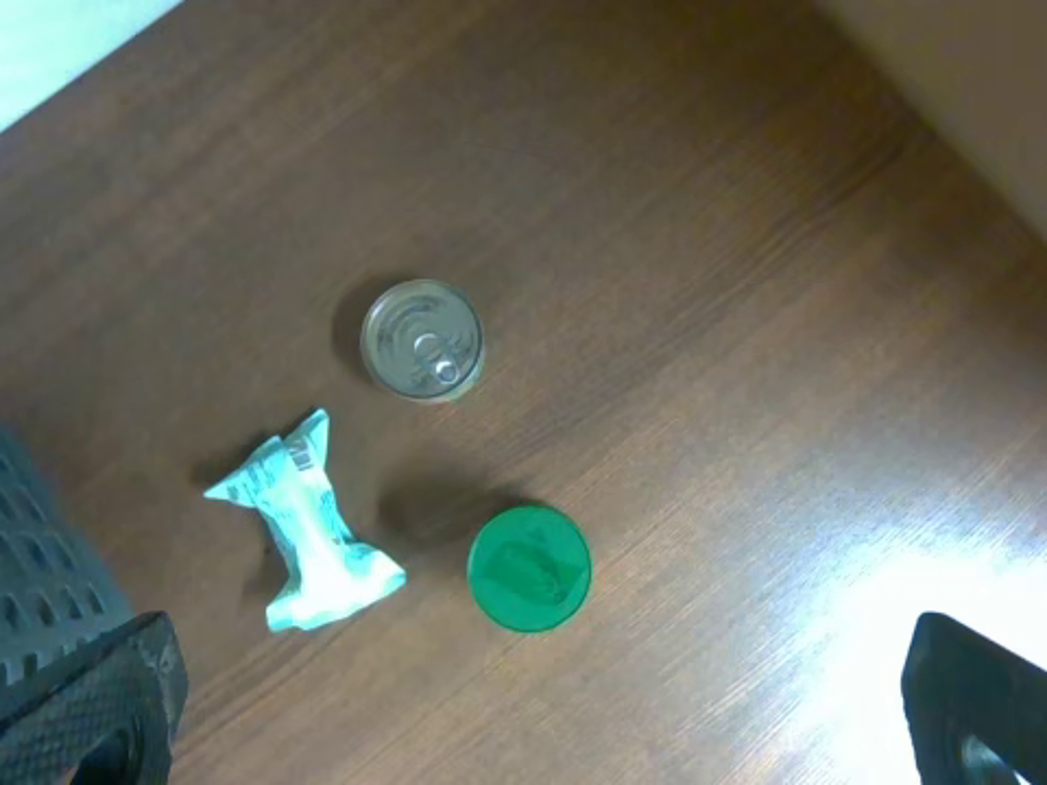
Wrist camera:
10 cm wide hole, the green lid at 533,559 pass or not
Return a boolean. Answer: True
